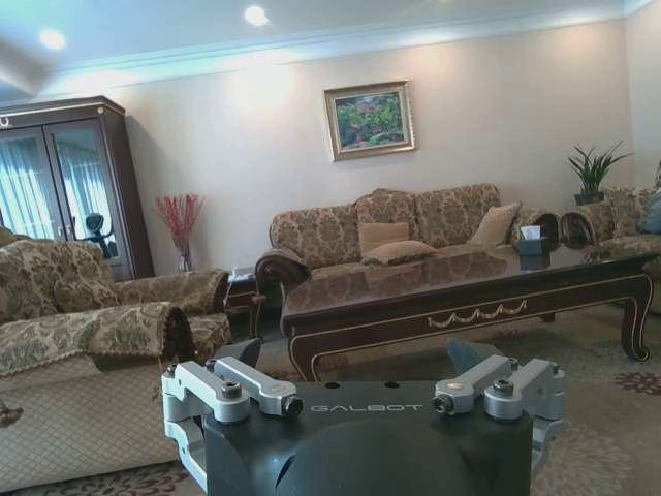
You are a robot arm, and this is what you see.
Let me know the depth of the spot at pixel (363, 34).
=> roughly 145.0 in
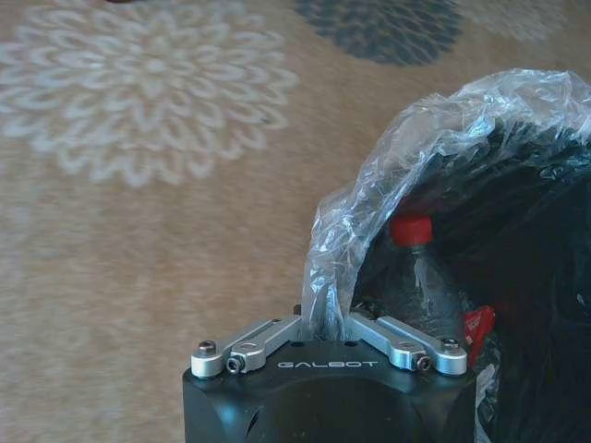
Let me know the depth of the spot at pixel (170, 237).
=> roughly 18.3 in
